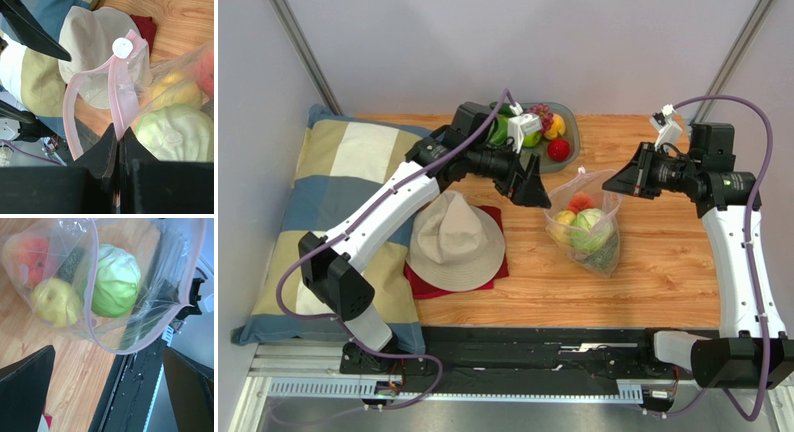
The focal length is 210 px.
Is the spot at (184,12) more in the foreground than the spot at (114,19)? Answer in JSON. Answer: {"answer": true}
Let me know the depth of the spot at (212,22). (Unit: cm) Answer in JSON. Answer: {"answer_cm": 38.8}
Judge whether the spot at (3,72) lies more than 30 cm away from the camera. Answer in JSON. Answer: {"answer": true}
Is the spot at (208,28) in excess of 20 cm from the lens? Answer in JSON. Answer: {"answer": true}
What's the depth to the spot at (183,43) (cm)? Answer in JSON. Answer: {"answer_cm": 43.1}
